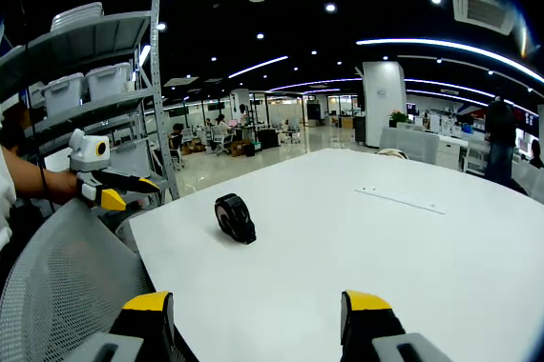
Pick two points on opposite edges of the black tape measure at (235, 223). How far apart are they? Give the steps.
True span ≈ 10.2 cm
Edge pixels: (225, 195), (243, 242)
Span in pixels = √((243 − 225)² + (242 − 195)²) = 50 px
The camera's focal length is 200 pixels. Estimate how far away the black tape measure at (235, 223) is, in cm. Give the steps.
Distance = focal length × true span / span in pixels = 200 × 10.2 / 50 = 40.8 cm
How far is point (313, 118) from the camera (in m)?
5.435
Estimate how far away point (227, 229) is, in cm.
42.8
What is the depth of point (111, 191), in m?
0.247
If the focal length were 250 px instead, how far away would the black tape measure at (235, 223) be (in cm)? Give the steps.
Distance = focal length × true span / span in pixels = 250 × 10.2 / 50 = 51.0 cm
